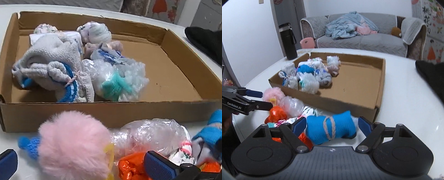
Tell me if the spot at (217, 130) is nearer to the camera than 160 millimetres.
No.
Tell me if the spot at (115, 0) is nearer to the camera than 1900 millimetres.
Yes.
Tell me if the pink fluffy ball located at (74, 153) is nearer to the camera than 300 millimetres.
Yes.
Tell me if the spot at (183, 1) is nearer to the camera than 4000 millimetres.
Yes.
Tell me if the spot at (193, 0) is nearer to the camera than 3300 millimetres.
Yes.
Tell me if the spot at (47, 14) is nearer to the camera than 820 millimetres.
Yes.
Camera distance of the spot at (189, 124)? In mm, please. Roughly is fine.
272 millimetres.
